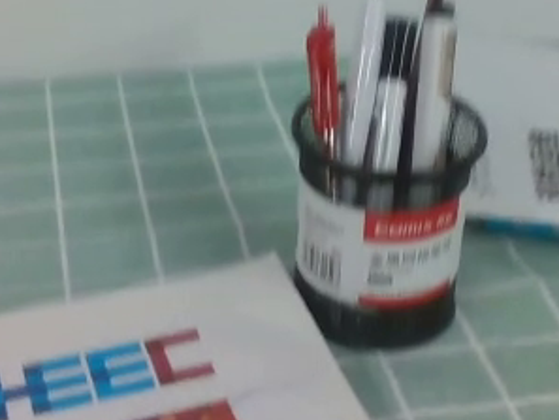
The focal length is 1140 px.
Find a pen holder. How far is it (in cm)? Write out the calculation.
Pixel: (381, 234)
Edge pixels: (300, 223), (462, 223)
Span in pixels = 462 - 300 = 162 px
Physical span: about 8.0 cm
Distance from the camera = focal length * physical span / span in pixels = 1140 * 8.0 / 162 = 56.3 cm
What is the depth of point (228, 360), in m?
0.54
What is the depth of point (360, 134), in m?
0.55
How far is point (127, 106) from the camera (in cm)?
81.1
